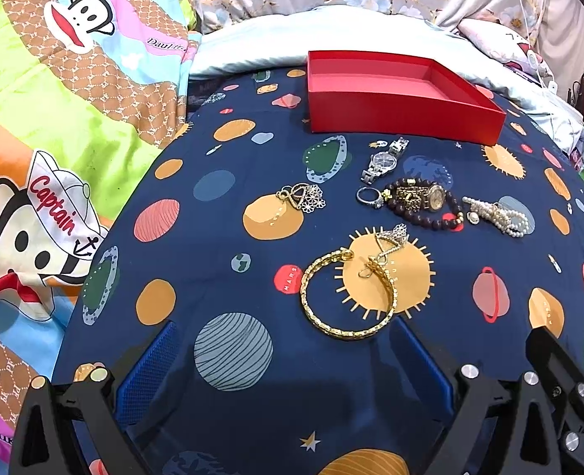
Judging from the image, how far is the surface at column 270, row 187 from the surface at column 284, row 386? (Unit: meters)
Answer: 0.157
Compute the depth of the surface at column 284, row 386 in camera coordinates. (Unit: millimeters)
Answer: 122
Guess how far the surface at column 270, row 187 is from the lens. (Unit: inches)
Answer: 8.5
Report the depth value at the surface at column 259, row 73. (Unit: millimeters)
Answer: 440
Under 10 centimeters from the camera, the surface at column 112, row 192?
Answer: no
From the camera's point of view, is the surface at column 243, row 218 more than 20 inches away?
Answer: no
